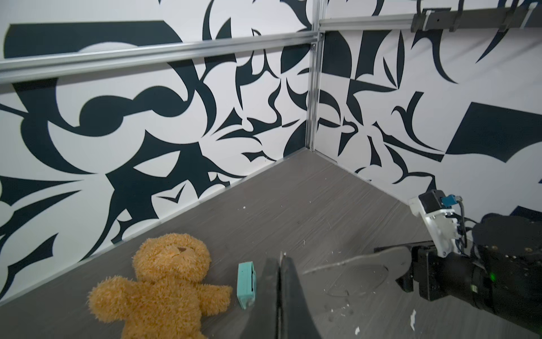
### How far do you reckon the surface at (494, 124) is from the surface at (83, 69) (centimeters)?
About 86.5 cm.

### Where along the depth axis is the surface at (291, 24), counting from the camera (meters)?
The camera is 0.622 m from the surface at (291, 24).

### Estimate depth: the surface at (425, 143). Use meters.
Maybe 0.552 m.

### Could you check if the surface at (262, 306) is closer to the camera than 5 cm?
Nope

